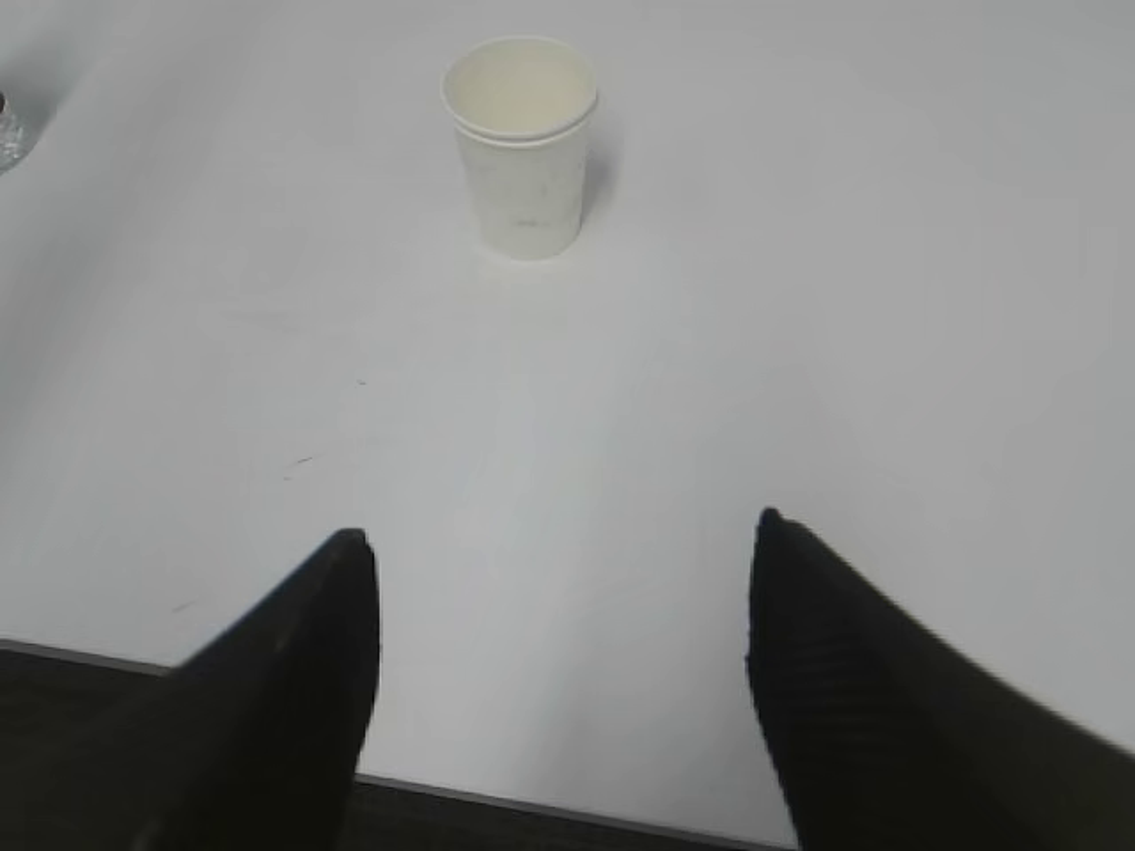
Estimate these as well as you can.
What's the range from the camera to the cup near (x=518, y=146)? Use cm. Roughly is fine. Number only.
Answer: 38
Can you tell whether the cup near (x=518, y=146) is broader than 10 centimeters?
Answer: No.
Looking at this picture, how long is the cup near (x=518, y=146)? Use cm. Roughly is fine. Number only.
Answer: 10
